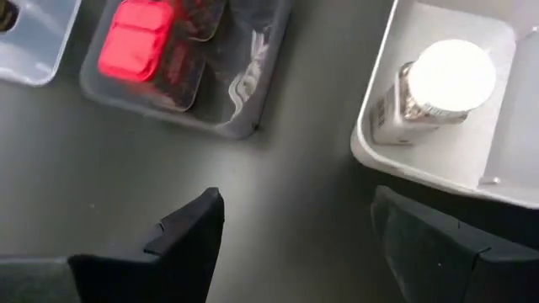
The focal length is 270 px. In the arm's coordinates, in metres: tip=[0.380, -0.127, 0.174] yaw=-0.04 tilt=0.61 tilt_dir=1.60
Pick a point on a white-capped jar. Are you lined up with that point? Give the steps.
White-capped jar: pixel (444, 84)
Going straight down, the gripper lands at: (291, 217)
Gap right in the picture ~ 0.090 m
Gap up in the picture ~ 0.072 m
Picture right, in the arm's axes = (cos(yaw), sin(yaw)) = (cos(-0.04), sin(-0.04)) = (0.999, -0.040)
Picture up, in the arm's axes = (-sin(yaw), cos(yaw)) = (0.040, 0.999)
Move = gap right * picture right + gap up * picture up = 0.090 * (0.999, -0.040) + 0.072 * (0.040, 0.999) = (0.093, 0.068) m
Target = tip + move = (0.380, -0.127) + (0.093, 0.068) = (0.473, -0.059) m
Length of the move = sqrt(0.093**2 + 0.068**2) = 0.115 m
Lined up (within 0.02 m)? 0.115 >= 0.02, so no
